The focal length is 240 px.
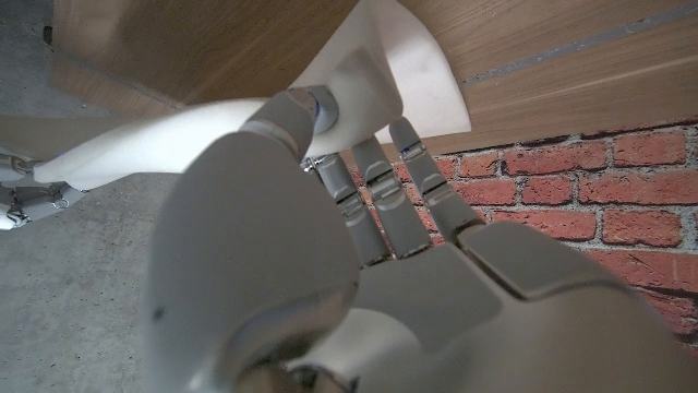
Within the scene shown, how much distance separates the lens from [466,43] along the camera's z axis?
0.353 m

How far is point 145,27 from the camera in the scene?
1.326 feet

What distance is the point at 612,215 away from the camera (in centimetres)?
46.9

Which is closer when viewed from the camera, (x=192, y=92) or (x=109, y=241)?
(x=192, y=92)

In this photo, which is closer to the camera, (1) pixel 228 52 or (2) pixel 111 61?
(1) pixel 228 52

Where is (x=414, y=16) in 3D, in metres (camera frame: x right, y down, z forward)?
(0.095, -0.229, 0.324)

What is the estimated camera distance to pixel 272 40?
0.395 metres

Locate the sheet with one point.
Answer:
(405, 75)

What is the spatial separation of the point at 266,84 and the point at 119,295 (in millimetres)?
724

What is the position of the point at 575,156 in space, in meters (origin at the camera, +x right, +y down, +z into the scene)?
(0.497, -0.092, 0.521)

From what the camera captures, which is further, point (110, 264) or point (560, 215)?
point (110, 264)

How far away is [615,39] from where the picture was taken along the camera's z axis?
318 mm

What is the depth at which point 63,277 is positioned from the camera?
632 millimetres

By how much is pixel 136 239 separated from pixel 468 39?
966 millimetres

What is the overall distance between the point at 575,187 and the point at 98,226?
1.196 m

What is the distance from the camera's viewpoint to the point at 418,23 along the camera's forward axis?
33.0 centimetres

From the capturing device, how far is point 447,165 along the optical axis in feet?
2.260

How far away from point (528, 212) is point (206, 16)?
71.2 centimetres
